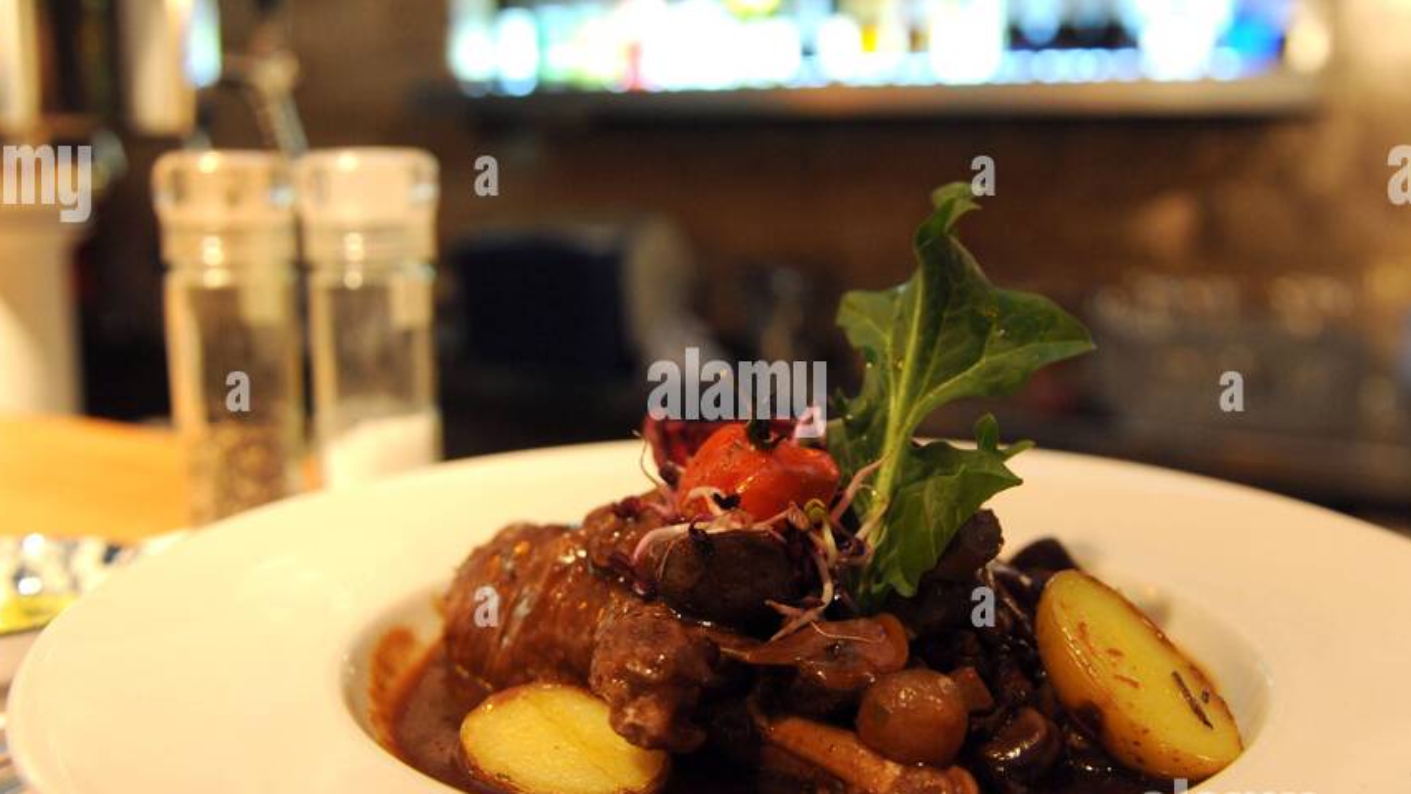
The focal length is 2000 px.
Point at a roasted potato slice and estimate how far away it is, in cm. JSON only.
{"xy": [1131, 680], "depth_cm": 43.2}
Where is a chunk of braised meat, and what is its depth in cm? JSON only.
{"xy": [578, 632], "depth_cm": 45.5}
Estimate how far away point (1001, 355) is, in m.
0.449
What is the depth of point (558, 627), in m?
0.460
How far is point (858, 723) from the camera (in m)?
0.417
